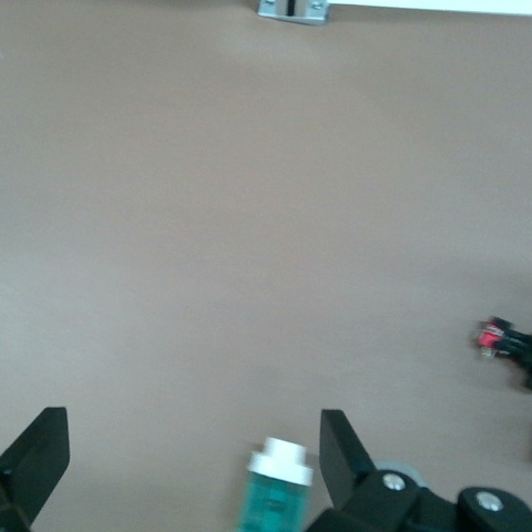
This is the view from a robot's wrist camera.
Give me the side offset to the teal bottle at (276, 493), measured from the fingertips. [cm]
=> 5.0 cm to the right
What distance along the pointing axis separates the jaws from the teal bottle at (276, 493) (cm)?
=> 13.4 cm
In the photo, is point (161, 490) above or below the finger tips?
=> below
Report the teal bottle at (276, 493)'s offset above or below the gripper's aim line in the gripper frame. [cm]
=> 11.1 cm down
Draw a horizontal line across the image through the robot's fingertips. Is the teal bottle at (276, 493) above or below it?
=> below
